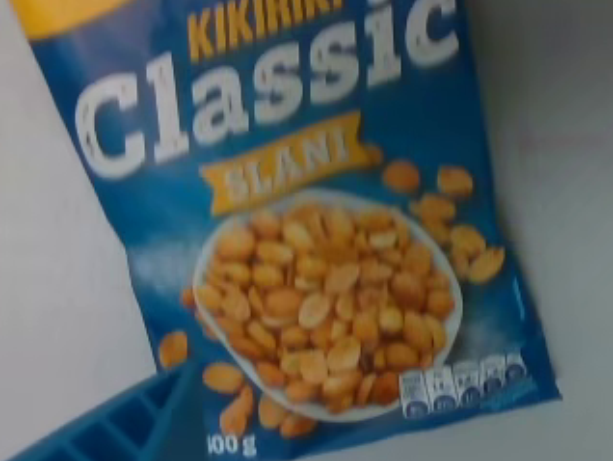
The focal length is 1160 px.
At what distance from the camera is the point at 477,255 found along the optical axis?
14.21 inches

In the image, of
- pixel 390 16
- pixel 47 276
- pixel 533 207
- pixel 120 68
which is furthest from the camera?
pixel 47 276

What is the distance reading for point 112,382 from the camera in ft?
1.40

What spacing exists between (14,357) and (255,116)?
0.458 ft

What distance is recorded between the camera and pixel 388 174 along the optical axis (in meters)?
0.35

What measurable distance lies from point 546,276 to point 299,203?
0.314 feet

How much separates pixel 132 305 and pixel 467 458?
133 mm

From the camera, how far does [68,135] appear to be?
398 mm

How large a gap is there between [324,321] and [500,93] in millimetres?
94

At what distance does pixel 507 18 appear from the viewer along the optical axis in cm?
37.2

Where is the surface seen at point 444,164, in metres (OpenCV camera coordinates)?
(0.041, -0.020, 0.349)

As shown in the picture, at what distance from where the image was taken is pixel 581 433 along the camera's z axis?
16.35 inches

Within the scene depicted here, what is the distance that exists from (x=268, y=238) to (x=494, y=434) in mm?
119

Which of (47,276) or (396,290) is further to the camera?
(47,276)

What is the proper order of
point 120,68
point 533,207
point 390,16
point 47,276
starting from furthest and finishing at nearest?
1. point 47,276
2. point 533,207
3. point 120,68
4. point 390,16

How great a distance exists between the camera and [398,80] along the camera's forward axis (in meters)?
0.34

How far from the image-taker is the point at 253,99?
35.3 centimetres

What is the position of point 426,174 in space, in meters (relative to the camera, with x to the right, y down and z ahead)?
(0.036, -0.017, 0.351)

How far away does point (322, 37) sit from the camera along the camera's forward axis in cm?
34.3

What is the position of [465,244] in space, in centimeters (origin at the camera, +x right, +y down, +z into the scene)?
(4.9, 0.4, 35.9)

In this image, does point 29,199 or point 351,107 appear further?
point 29,199

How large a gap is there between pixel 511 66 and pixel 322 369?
0.12 metres

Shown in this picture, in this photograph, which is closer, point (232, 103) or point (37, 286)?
point (232, 103)
